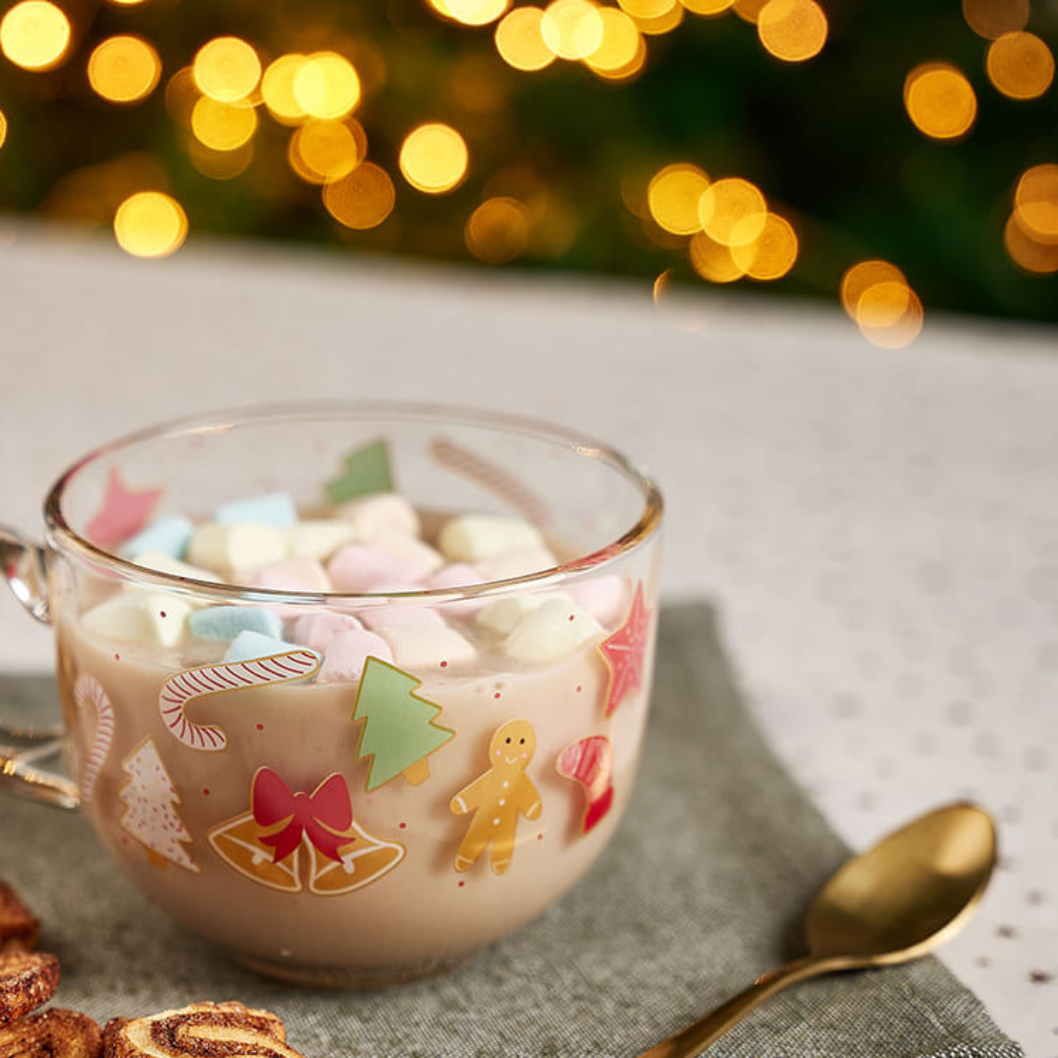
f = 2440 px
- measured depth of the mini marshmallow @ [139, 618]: 0.409 metres
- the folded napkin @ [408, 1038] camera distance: 0.423 metres
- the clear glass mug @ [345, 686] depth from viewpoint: 0.394 metres
